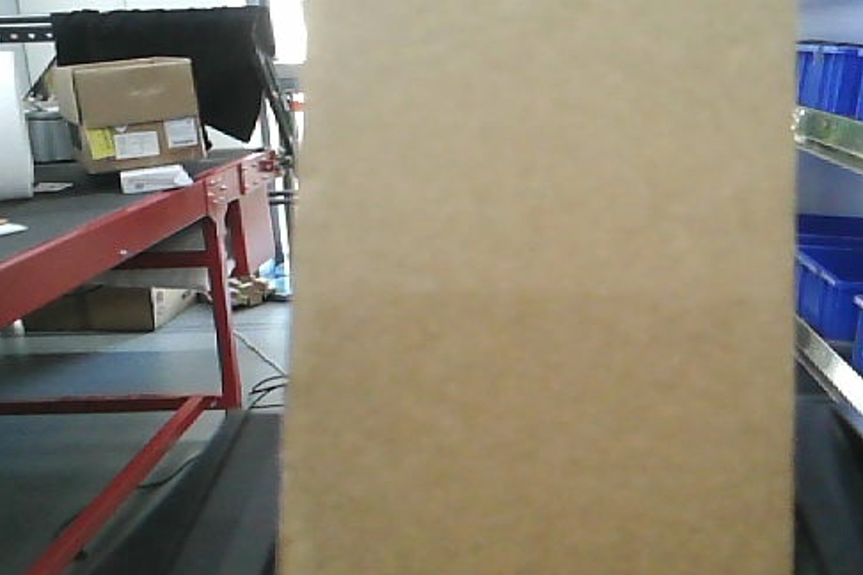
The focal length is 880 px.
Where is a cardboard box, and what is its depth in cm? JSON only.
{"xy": [544, 274], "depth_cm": 7.8}
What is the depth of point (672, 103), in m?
0.079
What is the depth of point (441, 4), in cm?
7.9
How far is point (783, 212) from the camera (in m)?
0.078
